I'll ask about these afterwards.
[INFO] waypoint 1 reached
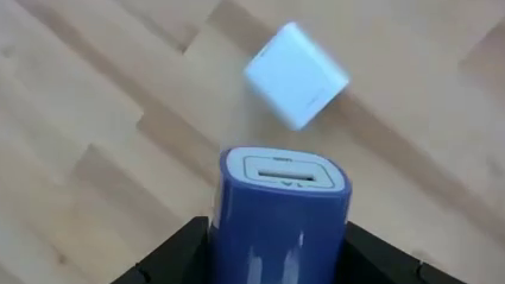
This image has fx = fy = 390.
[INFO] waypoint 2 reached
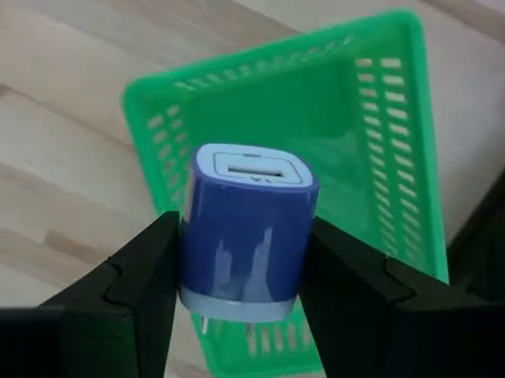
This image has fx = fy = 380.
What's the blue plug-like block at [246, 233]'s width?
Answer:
2.9 cm
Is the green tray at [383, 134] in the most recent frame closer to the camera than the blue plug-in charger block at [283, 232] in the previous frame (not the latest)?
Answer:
No
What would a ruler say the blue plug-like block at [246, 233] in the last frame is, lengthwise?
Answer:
4.3 cm
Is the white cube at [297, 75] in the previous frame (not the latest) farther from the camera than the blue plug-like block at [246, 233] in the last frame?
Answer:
Yes
